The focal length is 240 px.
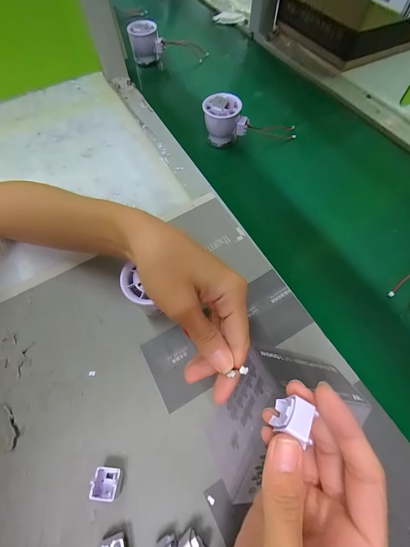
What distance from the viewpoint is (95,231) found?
0.673 ft

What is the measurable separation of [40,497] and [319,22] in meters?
0.797

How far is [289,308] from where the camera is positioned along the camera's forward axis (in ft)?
0.850

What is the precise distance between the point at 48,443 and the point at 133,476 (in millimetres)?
85

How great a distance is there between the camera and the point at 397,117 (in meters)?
0.403

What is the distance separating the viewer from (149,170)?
0.365m

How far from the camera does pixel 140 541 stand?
189 mm

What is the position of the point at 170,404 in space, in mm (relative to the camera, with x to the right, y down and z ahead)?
(-33, 123, 230)

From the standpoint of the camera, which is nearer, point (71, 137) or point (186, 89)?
point (71, 137)

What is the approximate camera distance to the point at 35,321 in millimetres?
271

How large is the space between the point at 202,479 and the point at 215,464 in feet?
0.048

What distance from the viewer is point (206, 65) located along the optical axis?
56.1 cm

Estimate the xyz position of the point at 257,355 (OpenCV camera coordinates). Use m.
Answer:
(0.052, 0.081, 0.241)

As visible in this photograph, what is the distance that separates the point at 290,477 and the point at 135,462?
15.0 cm

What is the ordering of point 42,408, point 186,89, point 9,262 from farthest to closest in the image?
point 186,89 > point 9,262 > point 42,408

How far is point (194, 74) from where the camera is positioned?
1.926ft

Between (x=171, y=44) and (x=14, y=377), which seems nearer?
(x=14, y=377)

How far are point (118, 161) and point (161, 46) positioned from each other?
321 mm

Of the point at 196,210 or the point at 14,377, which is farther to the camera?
the point at 196,210

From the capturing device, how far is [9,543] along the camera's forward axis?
0.644 ft

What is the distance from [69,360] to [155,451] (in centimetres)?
12.2

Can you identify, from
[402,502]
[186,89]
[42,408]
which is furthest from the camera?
[186,89]

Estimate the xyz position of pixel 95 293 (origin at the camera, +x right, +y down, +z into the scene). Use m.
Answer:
(-0.127, 0.024, 0.282)
